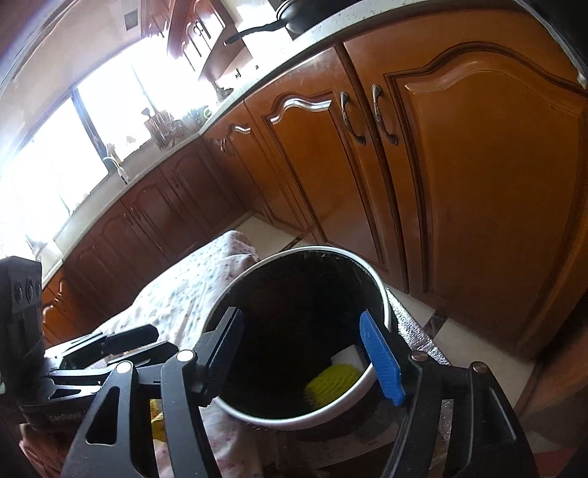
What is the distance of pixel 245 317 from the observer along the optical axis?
279 mm

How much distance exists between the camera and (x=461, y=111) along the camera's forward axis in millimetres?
200

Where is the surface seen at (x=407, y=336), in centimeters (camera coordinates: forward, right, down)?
(39.0, 21.6, 16.7)

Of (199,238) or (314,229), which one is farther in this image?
(199,238)

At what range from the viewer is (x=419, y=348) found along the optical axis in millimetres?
365

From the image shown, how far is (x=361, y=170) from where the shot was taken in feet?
1.498

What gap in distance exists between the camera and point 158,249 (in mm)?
1402

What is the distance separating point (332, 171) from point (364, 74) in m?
0.286

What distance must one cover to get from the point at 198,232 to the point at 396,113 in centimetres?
152.5

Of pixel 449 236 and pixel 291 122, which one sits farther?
pixel 291 122

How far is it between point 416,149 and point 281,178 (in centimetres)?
57.9

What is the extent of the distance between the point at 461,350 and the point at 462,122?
0.570 metres

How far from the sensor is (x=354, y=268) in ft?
0.760

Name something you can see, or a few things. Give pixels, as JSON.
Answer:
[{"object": "glossy brown wooden cabinet doors", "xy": [489, 177]}, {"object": "overexposed kitchen window", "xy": [88, 125]}]

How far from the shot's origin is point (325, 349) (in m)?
0.332

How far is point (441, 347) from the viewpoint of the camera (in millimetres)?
508

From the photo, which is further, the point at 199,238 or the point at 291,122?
the point at 199,238

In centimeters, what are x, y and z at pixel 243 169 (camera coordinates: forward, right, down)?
(109.1, -28.5, -42.6)
